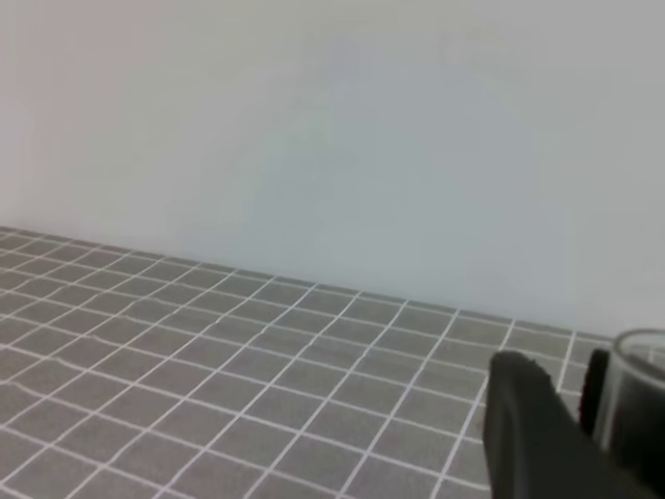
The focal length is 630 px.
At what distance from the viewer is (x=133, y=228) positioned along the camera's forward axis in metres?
0.698

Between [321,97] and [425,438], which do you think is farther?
[321,97]

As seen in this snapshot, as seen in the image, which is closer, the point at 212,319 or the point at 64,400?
the point at 64,400

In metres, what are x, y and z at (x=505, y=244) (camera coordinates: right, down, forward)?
(0.150, -0.018, 0.515)

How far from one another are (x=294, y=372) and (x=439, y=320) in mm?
140

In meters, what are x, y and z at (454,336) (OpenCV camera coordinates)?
(0.107, 0.055, 0.508)

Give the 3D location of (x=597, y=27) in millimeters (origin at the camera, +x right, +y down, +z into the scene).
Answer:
(186, -161, 428)

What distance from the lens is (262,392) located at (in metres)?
0.444

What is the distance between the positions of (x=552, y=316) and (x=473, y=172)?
0.439 feet

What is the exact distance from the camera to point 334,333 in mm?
518

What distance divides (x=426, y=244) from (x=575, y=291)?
0.124m

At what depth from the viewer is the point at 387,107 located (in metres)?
0.517

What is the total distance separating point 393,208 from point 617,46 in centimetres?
20.7

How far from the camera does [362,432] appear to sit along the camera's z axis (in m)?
0.400

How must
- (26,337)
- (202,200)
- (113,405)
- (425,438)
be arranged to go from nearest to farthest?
(425,438), (113,405), (26,337), (202,200)

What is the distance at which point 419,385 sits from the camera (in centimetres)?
44.6

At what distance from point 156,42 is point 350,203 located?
0.777 feet

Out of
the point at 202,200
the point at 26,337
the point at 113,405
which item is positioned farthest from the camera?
the point at 202,200

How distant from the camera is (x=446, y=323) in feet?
1.728

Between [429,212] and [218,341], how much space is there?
0.676 ft

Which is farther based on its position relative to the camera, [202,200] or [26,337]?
[202,200]

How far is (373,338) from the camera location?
0.509 meters

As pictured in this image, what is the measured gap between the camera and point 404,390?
440 millimetres
